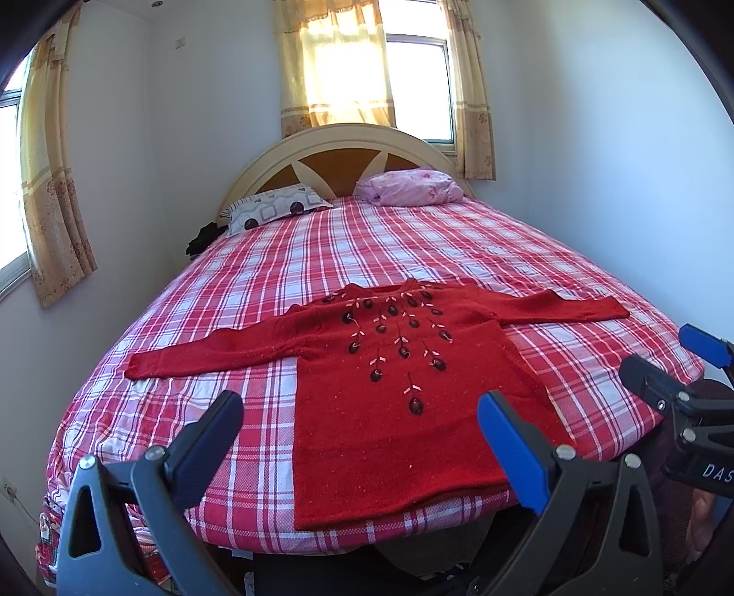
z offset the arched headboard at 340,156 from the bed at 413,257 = 87.4 centimetres.
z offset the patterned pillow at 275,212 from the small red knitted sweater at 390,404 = 105.2 centimetres.
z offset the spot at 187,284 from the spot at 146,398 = 43.9 centimetres.
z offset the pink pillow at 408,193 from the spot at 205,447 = 135.0 centimetres.
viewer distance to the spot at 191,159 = 159.1 centimetres.
